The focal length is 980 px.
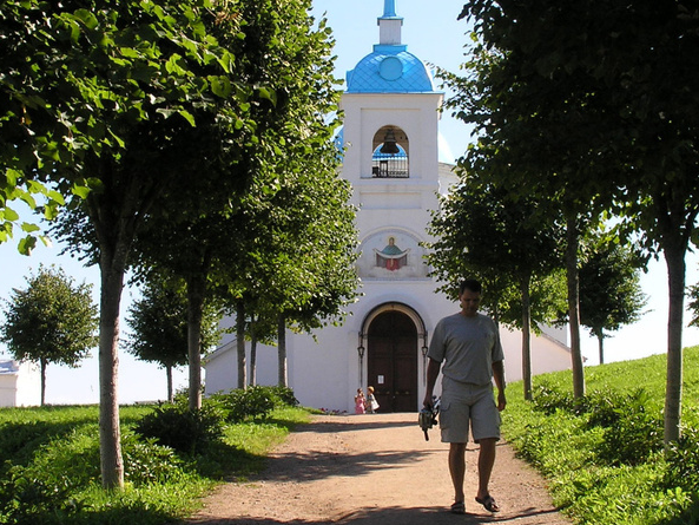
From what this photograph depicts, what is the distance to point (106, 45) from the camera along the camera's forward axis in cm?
547

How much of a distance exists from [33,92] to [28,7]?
458 mm

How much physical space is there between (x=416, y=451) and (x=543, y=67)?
10150mm

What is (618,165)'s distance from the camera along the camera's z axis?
780 cm

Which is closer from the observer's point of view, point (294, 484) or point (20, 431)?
point (294, 484)

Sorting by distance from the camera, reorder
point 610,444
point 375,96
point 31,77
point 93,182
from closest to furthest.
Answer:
point 31,77 < point 93,182 < point 610,444 < point 375,96

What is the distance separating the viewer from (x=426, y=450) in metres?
14.8

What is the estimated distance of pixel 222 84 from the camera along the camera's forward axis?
6.51 metres

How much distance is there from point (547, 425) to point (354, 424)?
9.19m

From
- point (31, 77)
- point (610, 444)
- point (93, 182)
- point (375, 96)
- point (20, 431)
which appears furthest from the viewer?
point (375, 96)

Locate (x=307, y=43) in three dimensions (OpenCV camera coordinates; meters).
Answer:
(-0.50, -2.60, 11.57)

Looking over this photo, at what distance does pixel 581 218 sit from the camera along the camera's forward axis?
12718mm

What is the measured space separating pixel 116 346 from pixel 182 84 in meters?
3.63

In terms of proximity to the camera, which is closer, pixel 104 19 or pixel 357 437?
pixel 104 19

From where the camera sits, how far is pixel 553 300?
23978 millimetres

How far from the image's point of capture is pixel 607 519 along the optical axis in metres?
7.15

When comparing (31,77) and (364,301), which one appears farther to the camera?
(364,301)

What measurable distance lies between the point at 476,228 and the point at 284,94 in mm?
10090

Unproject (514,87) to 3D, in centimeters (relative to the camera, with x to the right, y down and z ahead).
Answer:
(129, -136, 754)

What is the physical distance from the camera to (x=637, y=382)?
20.0 m

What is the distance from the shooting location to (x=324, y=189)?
17.1 meters

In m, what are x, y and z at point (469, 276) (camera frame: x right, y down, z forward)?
(2.60, 0.31, 21.14)

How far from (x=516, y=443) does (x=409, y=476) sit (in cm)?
237
